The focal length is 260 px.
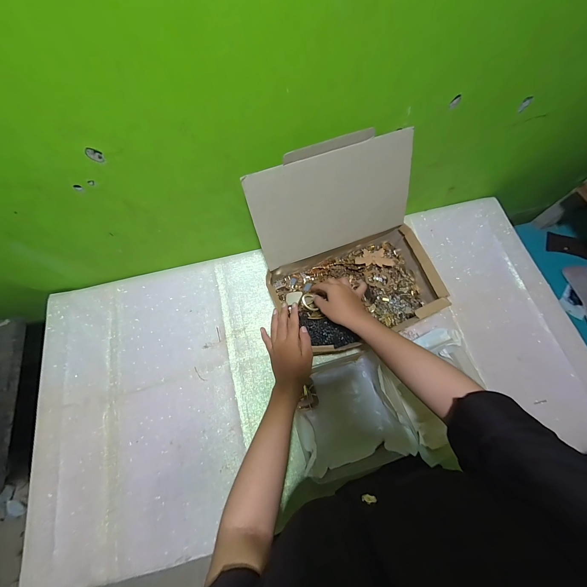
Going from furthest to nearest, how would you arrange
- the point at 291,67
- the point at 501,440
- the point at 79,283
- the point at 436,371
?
the point at 79,283
the point at 436,371
the point at 291,67
the point at 501,440

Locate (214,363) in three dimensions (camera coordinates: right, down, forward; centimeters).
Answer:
(-18.1, 16.2, 59.8)

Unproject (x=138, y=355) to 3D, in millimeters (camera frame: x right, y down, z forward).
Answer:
(-362, 144, 609)

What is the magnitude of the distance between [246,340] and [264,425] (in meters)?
0.235

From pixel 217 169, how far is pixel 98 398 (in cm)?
54.9

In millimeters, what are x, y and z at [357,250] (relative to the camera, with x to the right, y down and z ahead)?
(155, -104, 636)

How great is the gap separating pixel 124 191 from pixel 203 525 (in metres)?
0.613

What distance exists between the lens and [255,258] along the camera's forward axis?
67.6cm

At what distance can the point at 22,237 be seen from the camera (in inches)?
19.17

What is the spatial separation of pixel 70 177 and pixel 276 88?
0.331 m

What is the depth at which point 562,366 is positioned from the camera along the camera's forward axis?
549 mm

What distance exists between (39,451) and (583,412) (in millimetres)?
1099

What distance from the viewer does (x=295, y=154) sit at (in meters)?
0.418

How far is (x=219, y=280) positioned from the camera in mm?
665

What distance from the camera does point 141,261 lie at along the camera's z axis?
639 millimetres

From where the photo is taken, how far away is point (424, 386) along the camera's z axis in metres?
0.387

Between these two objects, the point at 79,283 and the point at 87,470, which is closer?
the point at 87,470

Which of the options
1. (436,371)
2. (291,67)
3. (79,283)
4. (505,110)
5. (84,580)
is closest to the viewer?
(291,67)

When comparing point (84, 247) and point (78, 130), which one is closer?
point (78, 130)

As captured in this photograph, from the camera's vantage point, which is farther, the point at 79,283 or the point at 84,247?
the point at 79,283

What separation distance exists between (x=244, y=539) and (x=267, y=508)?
41 millimetres

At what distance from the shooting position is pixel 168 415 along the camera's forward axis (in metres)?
0.559

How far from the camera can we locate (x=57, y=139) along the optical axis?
33.7 centimetres
